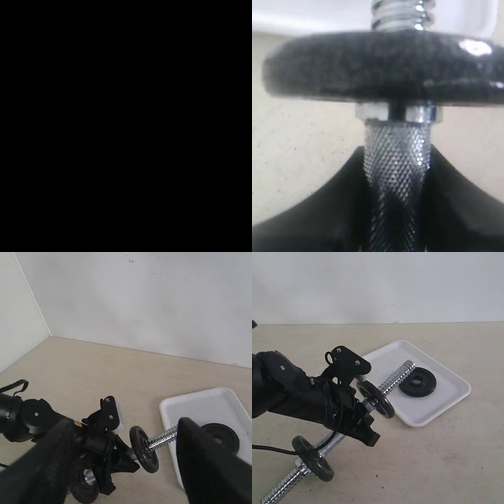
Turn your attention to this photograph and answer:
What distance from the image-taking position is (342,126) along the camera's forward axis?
18.3 cm

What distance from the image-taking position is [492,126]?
0.591 feet

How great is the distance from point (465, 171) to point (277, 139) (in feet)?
0.428

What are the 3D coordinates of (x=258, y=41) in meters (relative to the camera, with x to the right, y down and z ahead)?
(-0.089, -0.063, 0.199)

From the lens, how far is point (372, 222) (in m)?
0.093

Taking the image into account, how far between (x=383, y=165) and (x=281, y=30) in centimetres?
16.0

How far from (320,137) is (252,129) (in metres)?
0.046

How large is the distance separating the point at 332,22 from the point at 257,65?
6.4 centimetres

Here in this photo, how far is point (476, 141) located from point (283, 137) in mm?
133

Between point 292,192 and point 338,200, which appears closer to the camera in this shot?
point 338,200

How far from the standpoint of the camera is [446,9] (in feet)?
0.653

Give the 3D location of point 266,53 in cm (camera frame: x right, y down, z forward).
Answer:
(-7.9, -5.2, 18.9)

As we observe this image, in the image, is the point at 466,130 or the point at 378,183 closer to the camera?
the point at 378,183

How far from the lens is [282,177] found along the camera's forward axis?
0.178 metres

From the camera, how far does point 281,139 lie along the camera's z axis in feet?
0.600

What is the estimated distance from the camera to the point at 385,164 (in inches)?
3.44

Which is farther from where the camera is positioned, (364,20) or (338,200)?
(364,20)

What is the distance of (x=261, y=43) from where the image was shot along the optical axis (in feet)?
0.651

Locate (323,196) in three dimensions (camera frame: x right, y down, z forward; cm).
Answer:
(-1.7, 2.1, 8.2)

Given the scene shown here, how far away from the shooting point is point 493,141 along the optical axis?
0.177 metres
